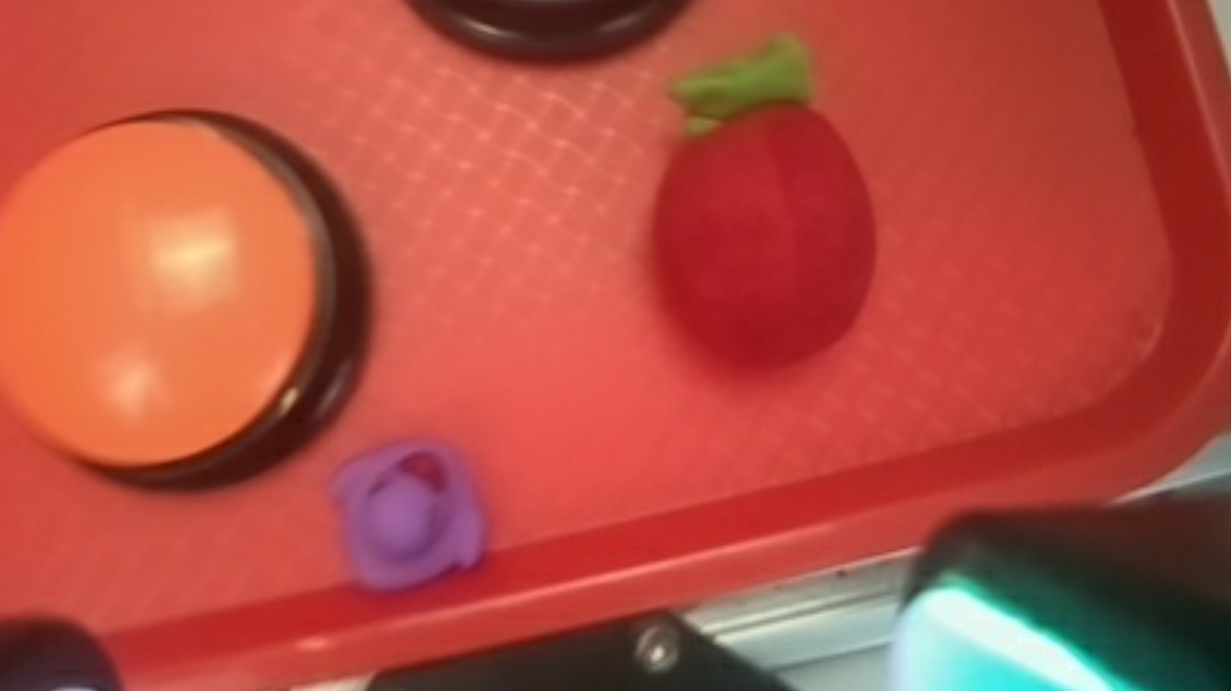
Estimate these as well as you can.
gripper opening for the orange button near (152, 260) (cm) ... 7.5
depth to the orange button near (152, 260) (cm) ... 21.1
